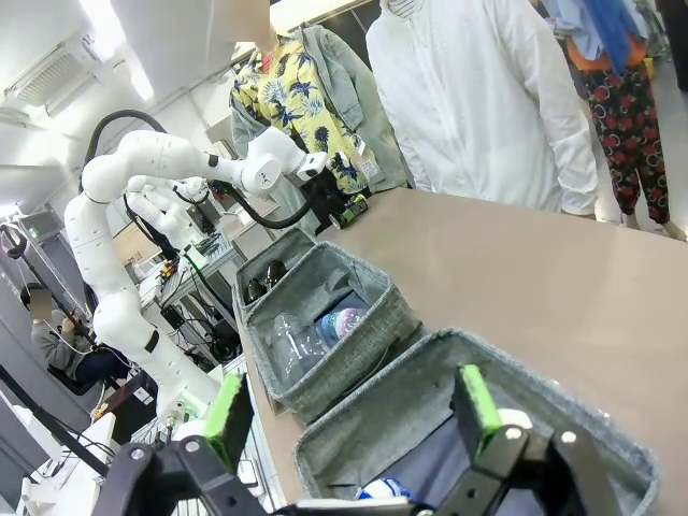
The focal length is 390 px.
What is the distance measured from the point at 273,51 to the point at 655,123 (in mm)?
1356

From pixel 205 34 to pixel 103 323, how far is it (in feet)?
13.027

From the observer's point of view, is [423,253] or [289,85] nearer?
[423,253]

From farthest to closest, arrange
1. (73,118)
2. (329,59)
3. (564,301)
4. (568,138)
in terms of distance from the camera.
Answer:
(73,118), (329,59), (568,138), (564,301)

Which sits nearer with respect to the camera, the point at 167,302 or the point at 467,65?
the point at 467,65

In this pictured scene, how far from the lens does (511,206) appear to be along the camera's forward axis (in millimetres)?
688

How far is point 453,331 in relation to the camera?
391mm

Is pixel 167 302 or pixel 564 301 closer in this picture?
pixel 564 301

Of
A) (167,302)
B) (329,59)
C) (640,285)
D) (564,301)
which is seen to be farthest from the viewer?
(167,302)

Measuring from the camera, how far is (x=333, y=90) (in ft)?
3.846

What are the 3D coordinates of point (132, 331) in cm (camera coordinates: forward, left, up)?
(80.5, 49.2, -15.0)

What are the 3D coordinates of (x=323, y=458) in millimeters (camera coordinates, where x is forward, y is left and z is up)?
(381, 22, -205)

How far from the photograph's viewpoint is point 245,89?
49.71 inches

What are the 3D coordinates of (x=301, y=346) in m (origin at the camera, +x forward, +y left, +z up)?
(0.569, 0.063, -0.118)

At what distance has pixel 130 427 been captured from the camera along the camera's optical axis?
1896mm

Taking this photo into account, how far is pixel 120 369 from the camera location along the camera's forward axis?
9.314 feet

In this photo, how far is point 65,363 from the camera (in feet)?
8.723

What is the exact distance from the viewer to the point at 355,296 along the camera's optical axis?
2.396 feet

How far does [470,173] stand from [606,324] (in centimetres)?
52.8

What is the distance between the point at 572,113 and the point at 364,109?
0.699 meters

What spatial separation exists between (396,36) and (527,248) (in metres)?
0.538

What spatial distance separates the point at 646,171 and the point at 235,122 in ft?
5.133

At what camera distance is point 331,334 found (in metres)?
0.622
